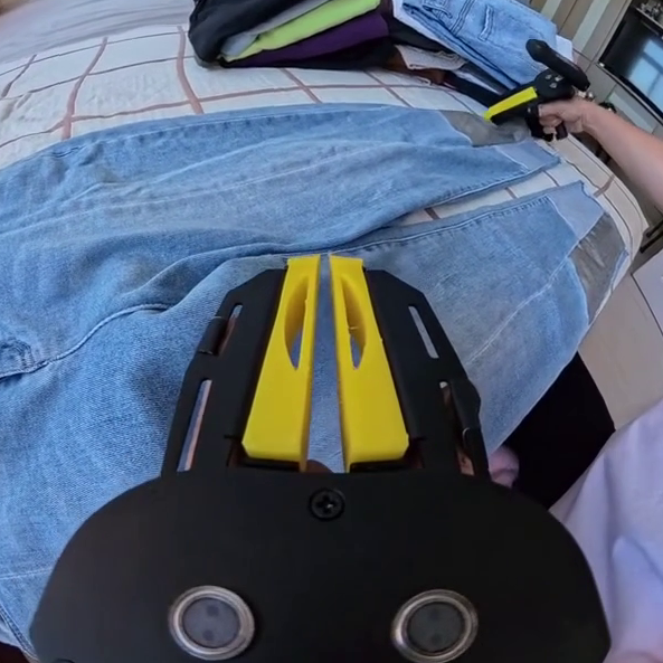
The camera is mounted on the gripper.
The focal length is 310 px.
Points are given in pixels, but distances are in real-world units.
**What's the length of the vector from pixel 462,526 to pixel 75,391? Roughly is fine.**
9 in

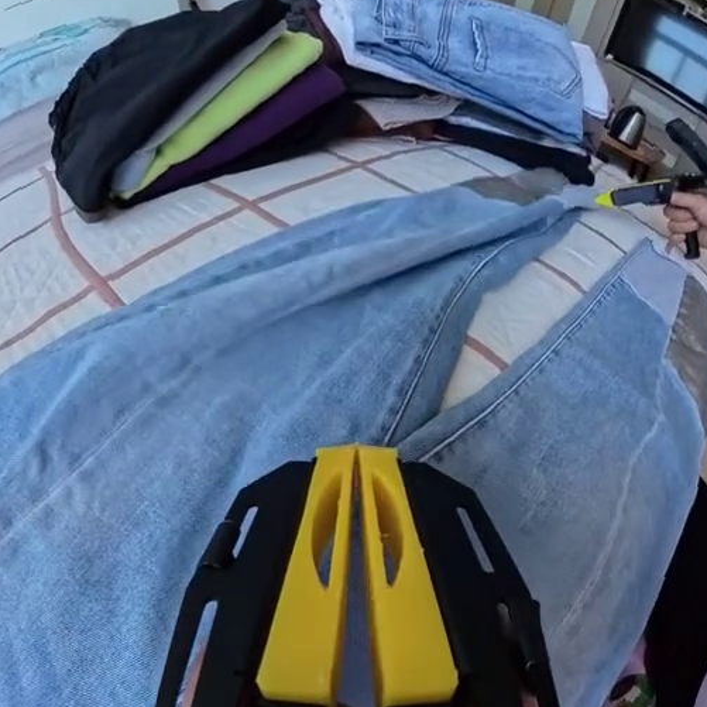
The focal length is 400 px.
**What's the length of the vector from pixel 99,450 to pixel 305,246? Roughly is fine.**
10 in

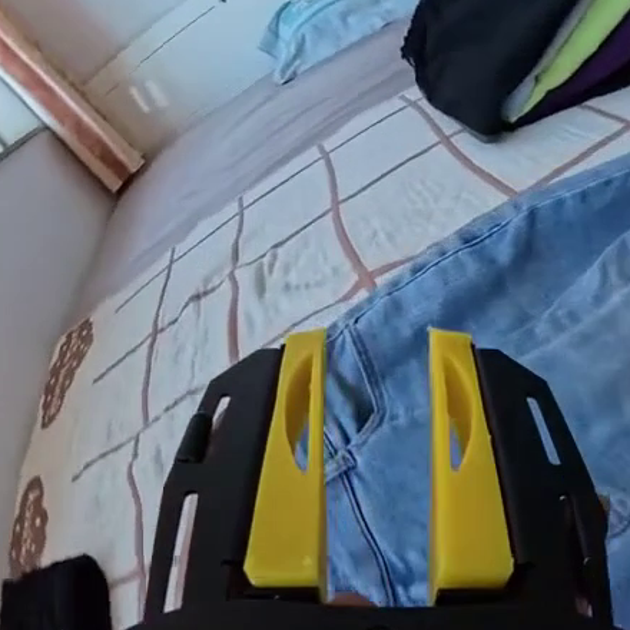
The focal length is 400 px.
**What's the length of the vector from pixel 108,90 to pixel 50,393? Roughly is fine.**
68 in

